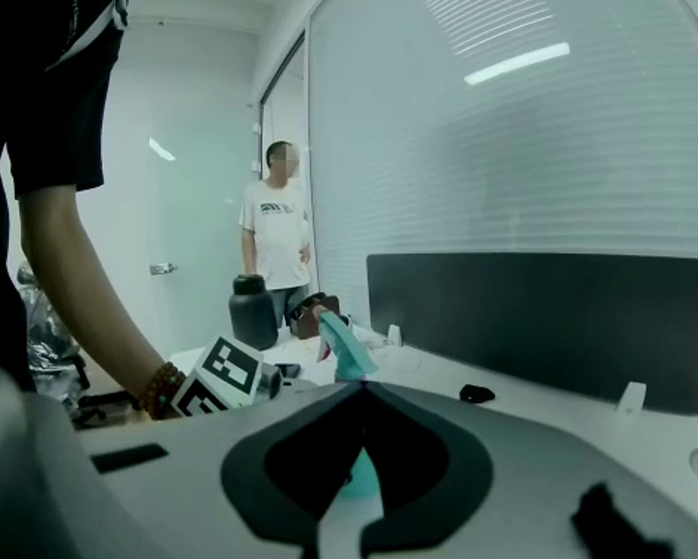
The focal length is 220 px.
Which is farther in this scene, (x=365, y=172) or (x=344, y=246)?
(x=344, y=246)

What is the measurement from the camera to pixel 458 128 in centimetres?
41.0

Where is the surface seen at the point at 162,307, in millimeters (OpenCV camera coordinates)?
(-1549, 240, 1565)

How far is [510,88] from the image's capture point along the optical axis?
296 mm

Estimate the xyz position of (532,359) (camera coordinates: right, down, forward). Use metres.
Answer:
(0.335, 0.150, 0.325)

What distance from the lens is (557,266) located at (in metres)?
0.28

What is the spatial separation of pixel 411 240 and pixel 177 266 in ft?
6.14

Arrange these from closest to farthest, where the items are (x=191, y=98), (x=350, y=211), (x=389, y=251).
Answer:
1. (x=389, y=251)
2. (x=350, y=211)
3. (x=191, y=98)

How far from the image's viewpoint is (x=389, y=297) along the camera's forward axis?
2.012 ft

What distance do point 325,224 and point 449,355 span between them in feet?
2.23

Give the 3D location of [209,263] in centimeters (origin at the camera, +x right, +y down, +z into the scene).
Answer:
(-116.4, -13.0, 171.2)

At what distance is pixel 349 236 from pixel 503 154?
545 mm

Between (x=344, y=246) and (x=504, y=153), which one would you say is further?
(x=344, y=246)

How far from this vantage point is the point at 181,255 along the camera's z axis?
160.0 cm

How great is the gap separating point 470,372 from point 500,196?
1.230ft

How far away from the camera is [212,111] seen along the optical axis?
1.51m

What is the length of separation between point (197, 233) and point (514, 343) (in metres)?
2.08

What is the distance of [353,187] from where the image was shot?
73.3cm

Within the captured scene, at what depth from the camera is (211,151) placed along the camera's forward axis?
5.183ft

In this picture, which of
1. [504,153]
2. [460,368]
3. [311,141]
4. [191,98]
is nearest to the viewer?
[504,153]

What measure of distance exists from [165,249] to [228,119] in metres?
1.24

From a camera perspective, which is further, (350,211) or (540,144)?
(350,211)

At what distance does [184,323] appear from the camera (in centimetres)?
166.2
